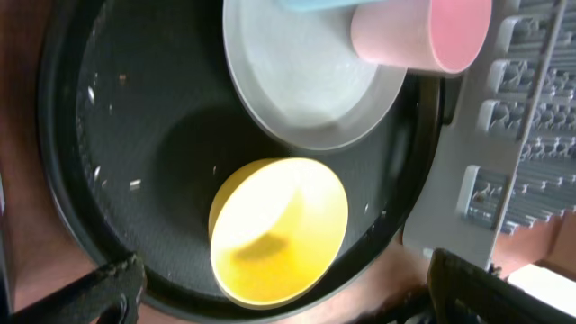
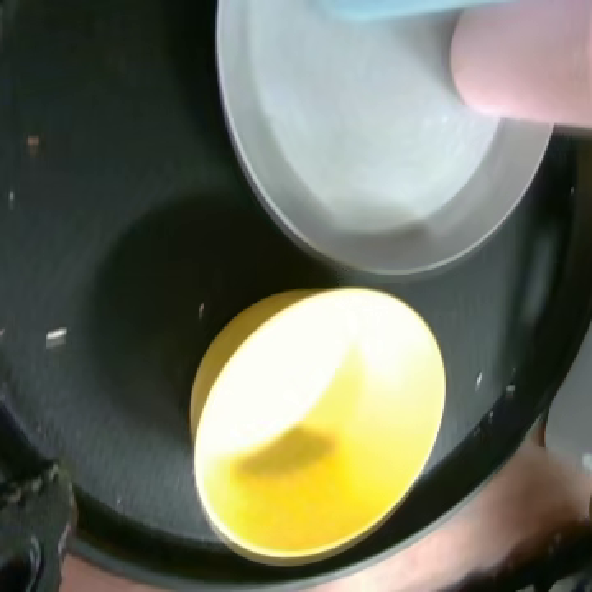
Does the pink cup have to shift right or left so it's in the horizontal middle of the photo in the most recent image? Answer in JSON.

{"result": "left"}

